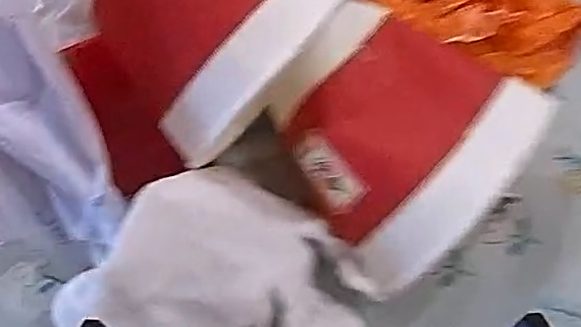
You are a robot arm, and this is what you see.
**Question:** the paper cup at (404, 133) how wide
Answer in cm. Digits only.
**Answer:** 7.9

**Question:** How far is the paper cup at (404, 133) from me, looking through this camera, in cm? Digits only.
**Answer:** 20.7

